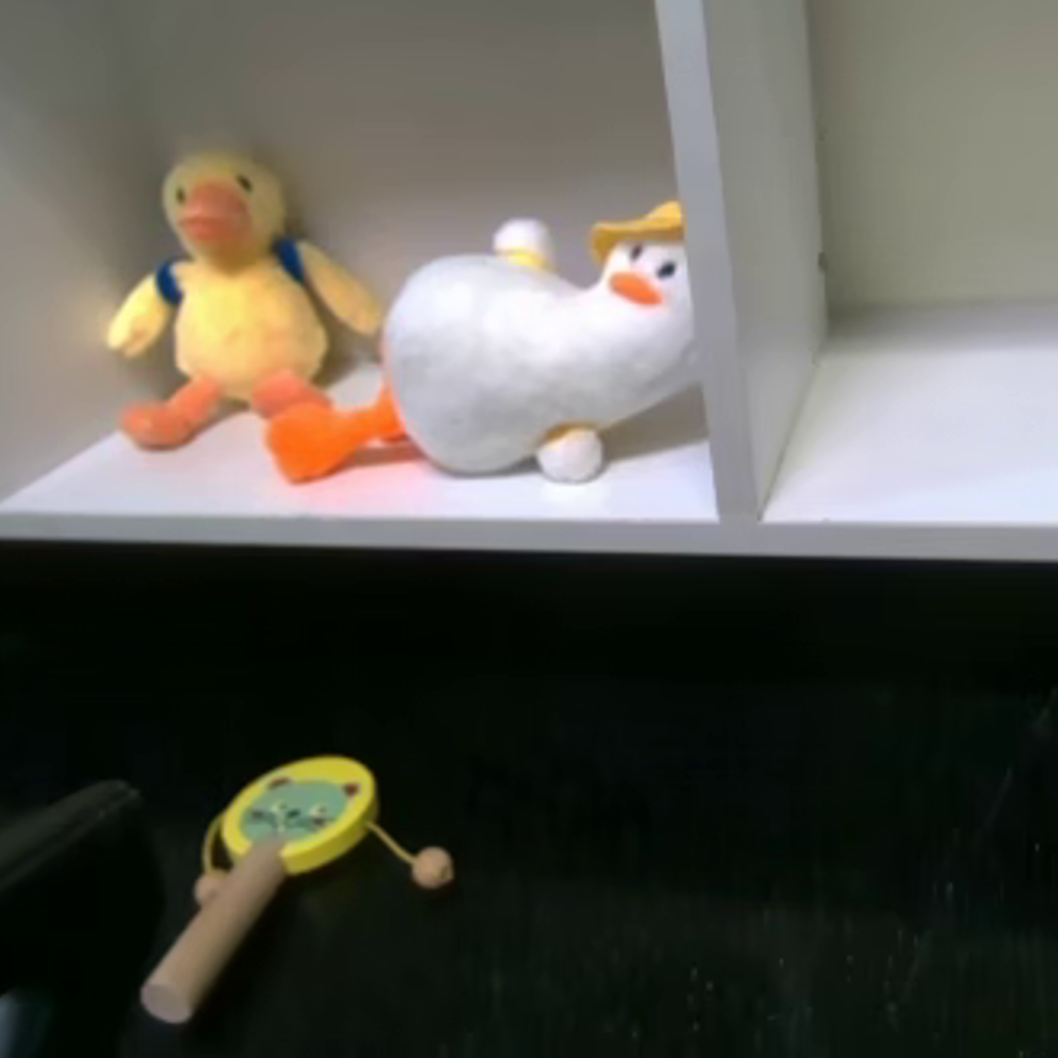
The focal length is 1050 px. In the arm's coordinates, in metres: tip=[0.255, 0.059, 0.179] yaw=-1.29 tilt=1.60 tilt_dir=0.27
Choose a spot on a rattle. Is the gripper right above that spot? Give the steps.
Rattle: pixel (295, 835)
Where the gripper would land: below the picture
Error right in the picture ≈ -0.144 m
Error up in the picture ≈ 0.175 m
Picture right, in the arm's axes = (cos(yaw), sin(yaw)) = (cos(-1.29), sin(-1.29)) = (0.277, -0.961)
Picture up, in the arm's axes = (-sin(yaw), cos(yaw)) = (0.961, 0.277)
Move = error right × picture right + error up × picture up = -0.144 × (0.277, -0.961) + 0.175 × (0.961, 0.277) = (0.128, 0.187) m
Goal = tip + move = (0.255, 0.059) + (0.128, 0.187) = (0.383, 0.246) m
Length of the move = √(0.128² + 0.187²) = 0.227 m
Lined up (within 0.02 m)? 0.227 ≥ 0.02, so no
